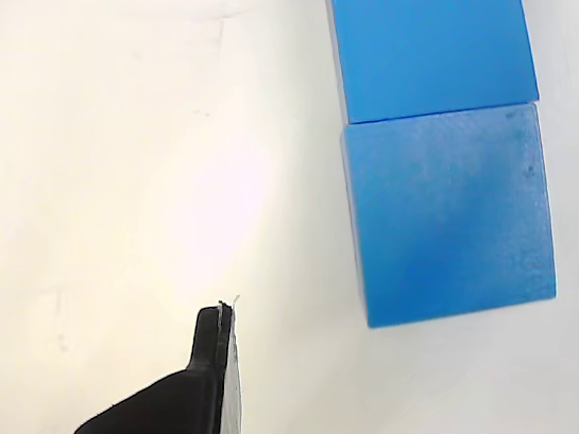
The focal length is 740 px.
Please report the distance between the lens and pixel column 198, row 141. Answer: The picture puts pixel column 198, row 141 at a depth of 24.8 cm.
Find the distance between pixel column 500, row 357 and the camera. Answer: From the lens, pixel column 500, row 357 is about 24.5 cm away.
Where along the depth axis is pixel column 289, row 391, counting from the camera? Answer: Pixel column 289, row 391 is at a depth of 25.1 cm.
